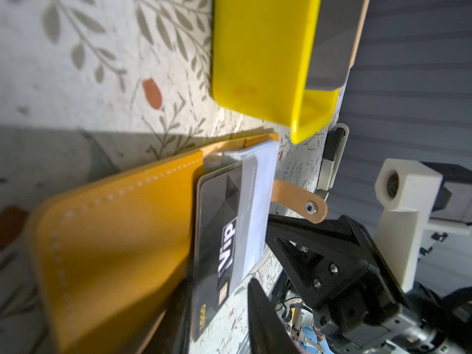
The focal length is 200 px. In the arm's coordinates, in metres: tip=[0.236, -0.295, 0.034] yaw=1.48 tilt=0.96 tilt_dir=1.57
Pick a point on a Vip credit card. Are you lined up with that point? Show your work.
Vip credit card: at (217, 197)
Going straight down, the gripper lands at: (204, 284)
Gap right in the image ≈ 0.010 m
Gap up in the image ≈ 0.040 m
Image right, in the arm's axes = (cos(yaw), sin(yaw)) = (cos(1.48), sin(1.48)) = (0.091, 0.996)
Image up, in the arm's axes = (-sin(yaw), cos(yaw)) = (-0.996, 0.091)
Move = gap right × image right + gap up × image up = 0.010 × (0.091, 0.996) + 0.040 × (-0.996, 0.091) = (-0.039, 0.014) m
Goal = tip + move = (0.236, -0.295) + (-0.039, 0.014) = (0.197, -0.281) m
Distance to move = √((-0.039)² + 0.014²) = 0.041 m
Lined up (within 0.02 m)? 0.041 ≥ 0.02, so no
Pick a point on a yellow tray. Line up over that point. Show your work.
Yellow tray: at (265, 31)
Going straight down, the gripper lands at: (204, 284)
Gap right in the image ≈ 0.015 m
Gap up in the image ≈ 0.099 m
Image right, in the arm's axes = (cos(yaw), sin(yaw)) = (cos(1.48), sin(1.48)) = (0.091, 0.996)
Image up, in the arm's axes = (-sin(yaw), cos(yaw)) = (-0.996, 0.091)
Move = gap right × image right + gap up × image up = 0.015 × (0.091, 0.996) + 0.099 × (-0.996, 0.091) = (-0.097, 0.024) m
Goal = tip + move = (0.236, -0.295) + (-0.097, 0.024) = (0.139, -0.271) m
Distance to move = √((-0.097)² + 0.024²) = 0.100 m
Already lined up (within 0.02 m)? 0.100 ≥ 0.02, so no
